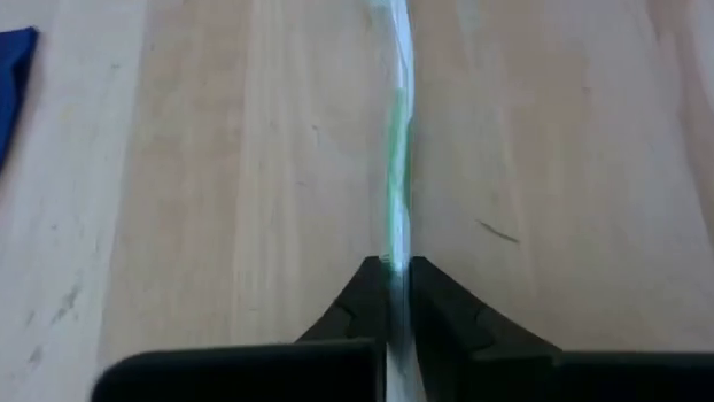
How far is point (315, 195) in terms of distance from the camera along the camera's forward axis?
0.399ft

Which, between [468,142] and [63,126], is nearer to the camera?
[468,142]

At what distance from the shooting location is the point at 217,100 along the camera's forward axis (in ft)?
0.45

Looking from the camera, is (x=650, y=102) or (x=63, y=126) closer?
(x=650, y=102)

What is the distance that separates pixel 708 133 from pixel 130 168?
0.616ft

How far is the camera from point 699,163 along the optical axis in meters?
0.10

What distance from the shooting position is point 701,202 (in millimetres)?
101

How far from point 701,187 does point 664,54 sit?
43 mm

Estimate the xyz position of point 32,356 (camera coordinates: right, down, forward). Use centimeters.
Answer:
(-10.9, 5.2, 12.5)

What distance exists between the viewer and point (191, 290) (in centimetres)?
12.1

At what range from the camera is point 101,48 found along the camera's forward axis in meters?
0.15

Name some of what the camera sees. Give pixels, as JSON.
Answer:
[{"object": "clear wrapper", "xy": [398, 169]}]

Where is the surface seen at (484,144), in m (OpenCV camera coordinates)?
(0.040, -0.018, 0.116)

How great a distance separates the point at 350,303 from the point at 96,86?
143 mm

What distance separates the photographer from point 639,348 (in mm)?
95

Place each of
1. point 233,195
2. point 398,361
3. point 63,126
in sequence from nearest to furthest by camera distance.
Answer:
point 398,361 → point 233,195 → point 63,126

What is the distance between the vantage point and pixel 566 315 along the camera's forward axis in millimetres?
100

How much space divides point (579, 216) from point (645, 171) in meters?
0.02
